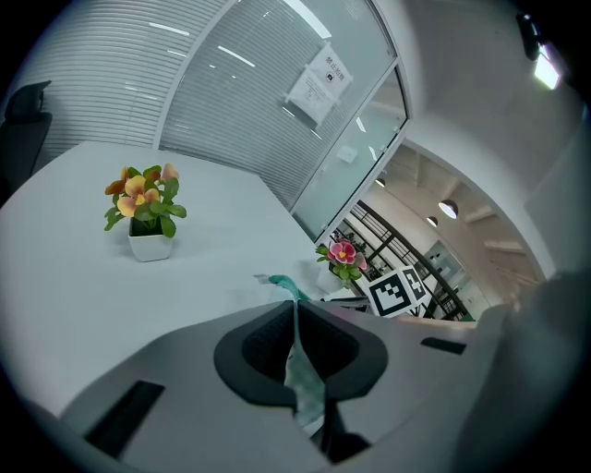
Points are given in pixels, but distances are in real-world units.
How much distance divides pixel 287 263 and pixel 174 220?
299mm

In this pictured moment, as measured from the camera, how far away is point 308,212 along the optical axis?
7.620 feet

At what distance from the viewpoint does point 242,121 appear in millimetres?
597

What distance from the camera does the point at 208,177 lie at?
49.0 centimetres

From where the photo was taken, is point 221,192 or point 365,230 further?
point 365,230

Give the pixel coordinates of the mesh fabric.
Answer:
[301, 369]

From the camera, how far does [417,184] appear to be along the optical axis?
10.284 feet

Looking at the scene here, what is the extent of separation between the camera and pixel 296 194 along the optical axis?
1.25 metres

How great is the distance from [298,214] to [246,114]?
6.331 feet

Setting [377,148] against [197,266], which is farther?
[377,148]

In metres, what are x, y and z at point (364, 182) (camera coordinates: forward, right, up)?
(1.729, 0.958, 0.703)

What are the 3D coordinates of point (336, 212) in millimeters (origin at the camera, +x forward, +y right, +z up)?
(2019, 631, 311)

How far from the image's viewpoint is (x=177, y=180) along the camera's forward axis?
158 millimetres

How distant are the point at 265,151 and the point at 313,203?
1.54m

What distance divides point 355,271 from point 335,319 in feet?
0.86

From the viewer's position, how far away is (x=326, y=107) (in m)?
0.74

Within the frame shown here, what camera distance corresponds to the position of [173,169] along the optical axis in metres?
0.15
